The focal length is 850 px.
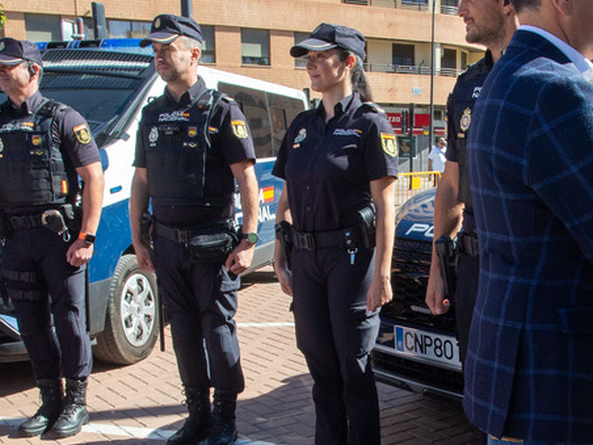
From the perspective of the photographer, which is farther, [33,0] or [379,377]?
[33,0]

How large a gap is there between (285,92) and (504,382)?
751 centimetres

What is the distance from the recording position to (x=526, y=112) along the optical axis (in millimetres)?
1839

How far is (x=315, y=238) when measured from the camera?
3.94 metres

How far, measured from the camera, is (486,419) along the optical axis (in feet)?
6.46

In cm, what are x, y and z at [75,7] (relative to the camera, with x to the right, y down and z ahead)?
(-845, -809, 3448)

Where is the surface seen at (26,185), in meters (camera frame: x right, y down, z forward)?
(-1.48, -0.18, 4.80)

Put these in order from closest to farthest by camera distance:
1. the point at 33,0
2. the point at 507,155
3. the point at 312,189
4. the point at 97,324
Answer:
1. the point at 507,155
2. the point at 312,189
3. the point at 97,324
4. the point at 33,0

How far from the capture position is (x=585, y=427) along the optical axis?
6.15ft

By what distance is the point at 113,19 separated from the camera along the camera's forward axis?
34879mm

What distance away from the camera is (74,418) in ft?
16.4

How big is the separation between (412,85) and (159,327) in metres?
37.1

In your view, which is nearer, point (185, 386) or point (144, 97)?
point (185, 386)

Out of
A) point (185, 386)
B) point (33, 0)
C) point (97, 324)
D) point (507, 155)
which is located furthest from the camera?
point (33, 0)

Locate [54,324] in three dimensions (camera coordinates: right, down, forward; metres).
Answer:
(-1.44, 0.62, 5.07)

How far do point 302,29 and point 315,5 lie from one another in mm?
1581

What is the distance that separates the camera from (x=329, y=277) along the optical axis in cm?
393

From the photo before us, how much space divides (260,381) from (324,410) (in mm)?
1975

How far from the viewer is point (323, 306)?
13.1 ft

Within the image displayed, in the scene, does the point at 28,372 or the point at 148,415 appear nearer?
the point at 148,415

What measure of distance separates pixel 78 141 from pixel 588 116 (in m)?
3.61

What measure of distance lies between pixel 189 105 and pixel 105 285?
1870mm

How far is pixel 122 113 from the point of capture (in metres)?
6.30
